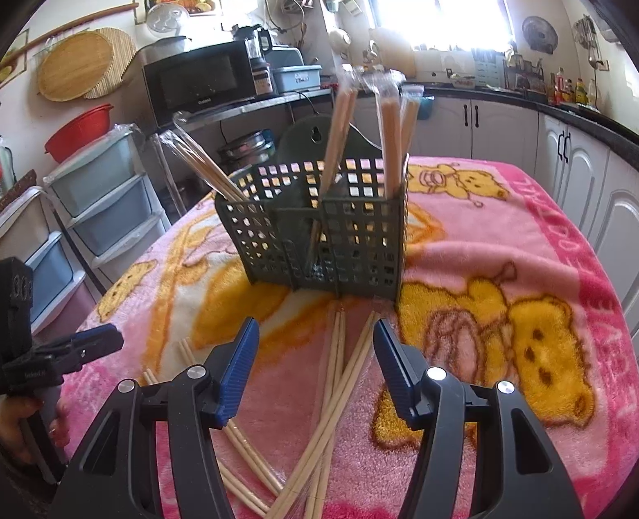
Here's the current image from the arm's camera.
(1) Pick the farther one: the spot at (316, 300) or the spot at (337, 449).
Solution: The spot at (316, 300).
(2) Which is further into the scene, the spot at (145, 405) or the spot at (392, 370)?
Solution: The spot at (392, 370).
(3) Find the real distance, not the image one, between the spot at (506, 277) and the spot at (392, 370). Use m.
Solution: 0.214 m.
(4) Compute the depth of the spot at (392, 225) in camera coordinates. Use m.
Solution: 0.177 m.
(5) Distance from camera to the spot at (480, 203): does it exceed 0.7 m?
Solution: No.
